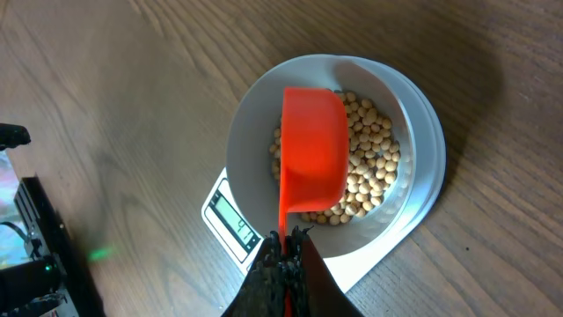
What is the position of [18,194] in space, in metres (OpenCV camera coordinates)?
(-0.492, 0.070, 0.535)

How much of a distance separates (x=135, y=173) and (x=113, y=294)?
186 mm

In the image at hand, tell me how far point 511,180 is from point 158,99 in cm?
36.4

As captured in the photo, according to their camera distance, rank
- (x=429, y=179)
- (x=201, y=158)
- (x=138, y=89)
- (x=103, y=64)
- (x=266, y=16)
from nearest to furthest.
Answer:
(x=429, y=179) < (x=266, y=16) < (x=201, y=158) < (x=138, y=89) < (x=103, y=64)

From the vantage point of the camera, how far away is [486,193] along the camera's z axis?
19.3 cm

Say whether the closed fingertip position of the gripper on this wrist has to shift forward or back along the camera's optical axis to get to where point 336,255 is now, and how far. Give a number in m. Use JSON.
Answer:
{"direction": "forward", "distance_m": 0.063}

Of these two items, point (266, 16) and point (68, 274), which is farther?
point (68, 274)

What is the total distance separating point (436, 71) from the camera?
20.8 centimetres

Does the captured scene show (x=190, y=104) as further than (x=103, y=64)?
No

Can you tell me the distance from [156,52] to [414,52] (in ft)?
1.004

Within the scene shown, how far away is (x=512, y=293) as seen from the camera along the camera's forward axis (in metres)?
0.186

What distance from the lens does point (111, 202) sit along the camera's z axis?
1.365 feet

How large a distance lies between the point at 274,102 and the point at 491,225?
17.0cm

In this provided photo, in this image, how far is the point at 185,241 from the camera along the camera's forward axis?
13.27 inches

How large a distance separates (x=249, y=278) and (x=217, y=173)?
0.248 m

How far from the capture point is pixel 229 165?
0.649ft

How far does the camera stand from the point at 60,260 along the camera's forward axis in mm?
449

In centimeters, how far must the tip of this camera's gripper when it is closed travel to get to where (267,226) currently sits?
9.7

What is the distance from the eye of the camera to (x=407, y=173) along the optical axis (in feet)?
0.569

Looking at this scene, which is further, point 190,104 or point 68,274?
point 68,274

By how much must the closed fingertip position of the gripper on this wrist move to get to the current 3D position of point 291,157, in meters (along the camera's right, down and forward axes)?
(0.005, -0.035, 0.011)

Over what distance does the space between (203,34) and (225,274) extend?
26.7 centimetres

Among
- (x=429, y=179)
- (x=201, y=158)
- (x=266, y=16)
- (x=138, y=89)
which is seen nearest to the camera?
(x=429, y=179)

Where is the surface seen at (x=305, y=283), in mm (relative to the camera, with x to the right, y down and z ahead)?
(6, 28, 64)

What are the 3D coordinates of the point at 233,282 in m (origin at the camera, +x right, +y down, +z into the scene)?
(-0.048, 0.132, 0.301)

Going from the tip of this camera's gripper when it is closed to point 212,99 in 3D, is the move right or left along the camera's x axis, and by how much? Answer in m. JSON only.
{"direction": "left", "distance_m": 0.073}

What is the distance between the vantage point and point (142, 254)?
14.86 inches
